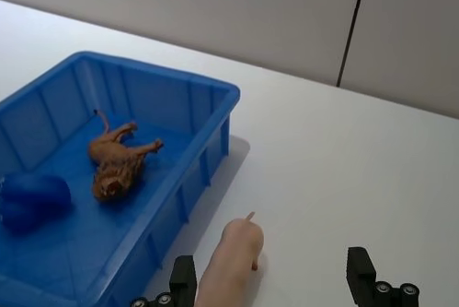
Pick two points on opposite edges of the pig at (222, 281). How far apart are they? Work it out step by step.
Physical span ≈ 3.2 cm
Edge pixels: (203, 273), (246, 291)
Span in the image = √((246 − 203)² + (291 − 273)²) = 47 px
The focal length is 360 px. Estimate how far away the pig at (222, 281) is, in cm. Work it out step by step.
Depth = focal length × physical span ÷ span in the image = 360 × 3.2 ÷ 47 = 24.5 cm
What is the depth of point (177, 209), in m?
0.283
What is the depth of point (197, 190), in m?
0.319
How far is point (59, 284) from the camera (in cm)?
26.1
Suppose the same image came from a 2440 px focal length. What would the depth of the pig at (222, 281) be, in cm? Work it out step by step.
Depth = focal length × physical span ÷ span in the image = 2440 × 3.2 ÷ 47 = 166.1 cm
